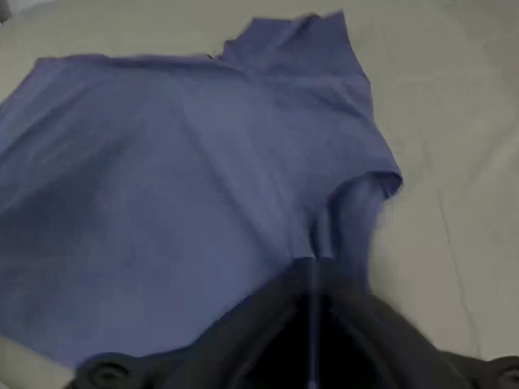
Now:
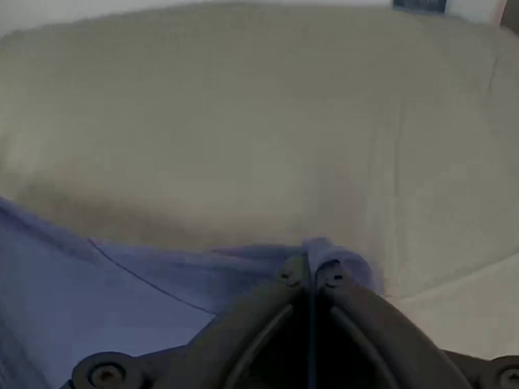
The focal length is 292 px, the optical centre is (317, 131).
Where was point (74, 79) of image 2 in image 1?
[114, 16]
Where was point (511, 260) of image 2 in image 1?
[479, 83]
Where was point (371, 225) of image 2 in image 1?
[367, 58]
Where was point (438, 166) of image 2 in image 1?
[414, 36]
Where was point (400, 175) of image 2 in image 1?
[386, 38]
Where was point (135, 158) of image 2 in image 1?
[183, 39]
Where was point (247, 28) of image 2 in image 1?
out of view
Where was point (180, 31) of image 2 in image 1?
out of view
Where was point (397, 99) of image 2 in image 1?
[381, 8]
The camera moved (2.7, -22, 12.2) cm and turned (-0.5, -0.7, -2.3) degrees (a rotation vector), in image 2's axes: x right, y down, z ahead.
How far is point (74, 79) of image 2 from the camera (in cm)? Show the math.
In image 1: (114, 16)
Lens distortion: too large to triangulate
Estimated depth: about 51.1 cm
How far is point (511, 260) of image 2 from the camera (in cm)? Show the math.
In image 1: (479, 83)
Lens distortion: too large to triangulate
Estimated depth: about 27.4 cm
